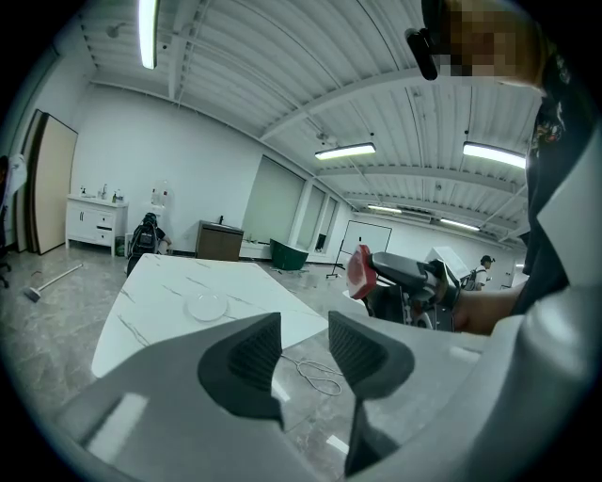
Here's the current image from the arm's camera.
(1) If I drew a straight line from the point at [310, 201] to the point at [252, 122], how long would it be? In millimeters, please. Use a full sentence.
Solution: The point at [252, 122] lies at a distance from the point at [310, 201] of about 2714mm.
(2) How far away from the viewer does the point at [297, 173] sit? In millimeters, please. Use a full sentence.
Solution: Measured from the camera, the point at [297, 173] is 3773mm away.
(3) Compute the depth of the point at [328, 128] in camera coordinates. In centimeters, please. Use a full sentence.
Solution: From the lens, the point at [328, 128] is about 213.4cm away.
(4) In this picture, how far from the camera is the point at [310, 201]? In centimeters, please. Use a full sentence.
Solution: The point at [310, 201] has a depth from the camera of 440.3cm.
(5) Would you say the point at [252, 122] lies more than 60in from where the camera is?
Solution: Yes
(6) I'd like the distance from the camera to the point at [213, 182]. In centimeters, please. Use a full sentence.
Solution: From the viewpoint of this photo, the point at [213, 182] is 244.3cm away.
